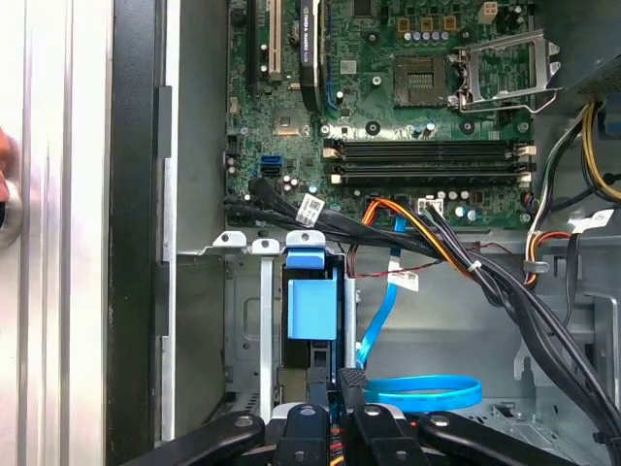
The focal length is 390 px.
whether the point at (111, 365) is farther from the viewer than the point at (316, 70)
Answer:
no
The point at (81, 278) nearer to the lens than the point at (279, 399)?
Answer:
no
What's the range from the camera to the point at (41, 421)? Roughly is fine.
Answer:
34 centimeters
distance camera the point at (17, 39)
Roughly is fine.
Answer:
36 centimeters
